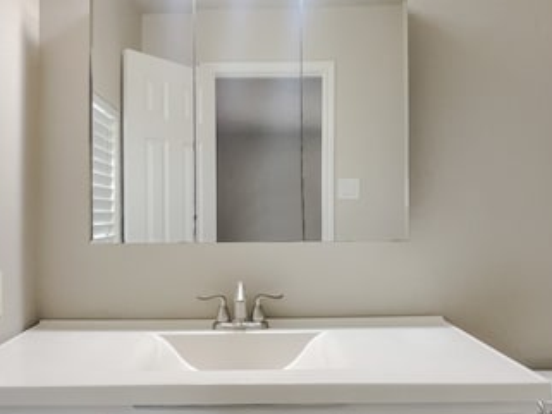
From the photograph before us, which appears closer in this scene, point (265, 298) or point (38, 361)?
point (38, 361)

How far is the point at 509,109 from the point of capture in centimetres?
171

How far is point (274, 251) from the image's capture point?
169 cm

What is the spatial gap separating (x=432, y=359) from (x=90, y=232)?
1014 mm

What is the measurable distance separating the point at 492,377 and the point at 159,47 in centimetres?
123

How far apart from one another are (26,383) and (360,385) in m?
0.60

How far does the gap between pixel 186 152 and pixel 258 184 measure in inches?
8.6

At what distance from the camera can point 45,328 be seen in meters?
1.63

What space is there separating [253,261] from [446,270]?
1.83 ft

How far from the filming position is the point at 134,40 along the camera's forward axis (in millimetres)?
1714

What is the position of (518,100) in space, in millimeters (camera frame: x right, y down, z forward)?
(698, -302, 1706)

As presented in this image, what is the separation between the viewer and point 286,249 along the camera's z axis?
5.55ft

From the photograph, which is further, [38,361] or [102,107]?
[102,107]

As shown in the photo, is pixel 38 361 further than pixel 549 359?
No

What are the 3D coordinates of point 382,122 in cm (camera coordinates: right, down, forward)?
(30, -23, 166)

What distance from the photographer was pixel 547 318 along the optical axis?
1.67 m

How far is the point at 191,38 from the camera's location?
1.70 metres

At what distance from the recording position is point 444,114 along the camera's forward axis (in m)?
1.71

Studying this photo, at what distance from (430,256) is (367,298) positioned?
219 mm

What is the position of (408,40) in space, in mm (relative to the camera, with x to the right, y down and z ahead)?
(377, -466, 1708)

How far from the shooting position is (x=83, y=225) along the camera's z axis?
1.71m
